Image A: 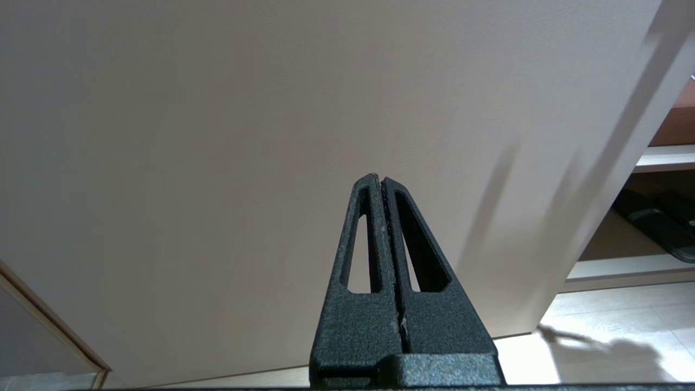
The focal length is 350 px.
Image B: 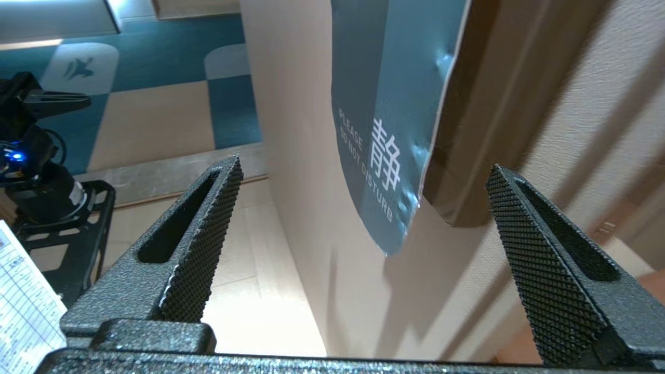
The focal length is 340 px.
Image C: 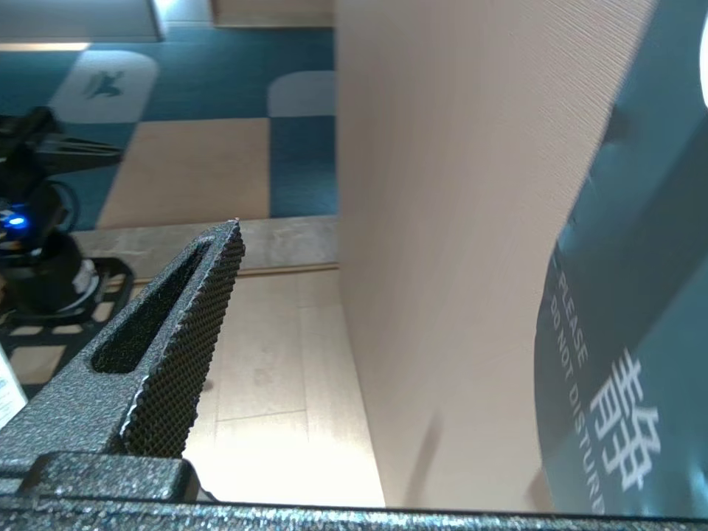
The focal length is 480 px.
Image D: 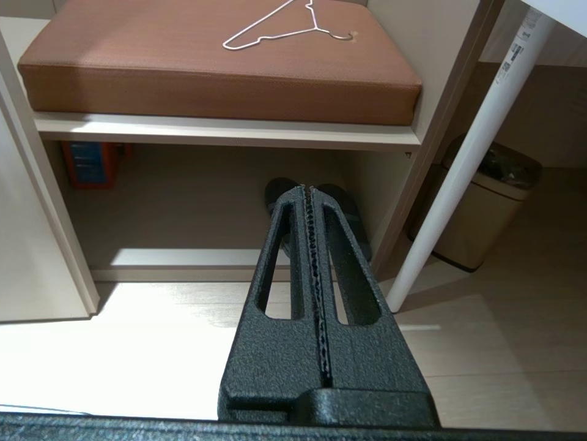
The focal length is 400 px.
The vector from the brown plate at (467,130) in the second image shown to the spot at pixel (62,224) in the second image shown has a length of 68.0cm.
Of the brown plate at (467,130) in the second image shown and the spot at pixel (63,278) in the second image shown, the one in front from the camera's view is the brown plate at (467,130) in the second image shown.
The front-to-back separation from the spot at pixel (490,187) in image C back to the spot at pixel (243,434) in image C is 73.2cm.
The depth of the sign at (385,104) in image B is 11.8cm.
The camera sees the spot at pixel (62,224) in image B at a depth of 56.9cm.
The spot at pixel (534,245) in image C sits 26.1cm from the camera.
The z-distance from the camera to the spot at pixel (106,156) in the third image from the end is 151.9cm.
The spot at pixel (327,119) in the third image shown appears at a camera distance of 196.7cm.
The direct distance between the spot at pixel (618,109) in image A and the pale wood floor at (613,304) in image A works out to 68.5cm.
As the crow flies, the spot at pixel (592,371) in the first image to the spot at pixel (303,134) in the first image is 85.2cm.
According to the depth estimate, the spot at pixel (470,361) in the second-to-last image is 39.2cm from the camera.
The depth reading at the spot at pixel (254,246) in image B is 116.6cm.
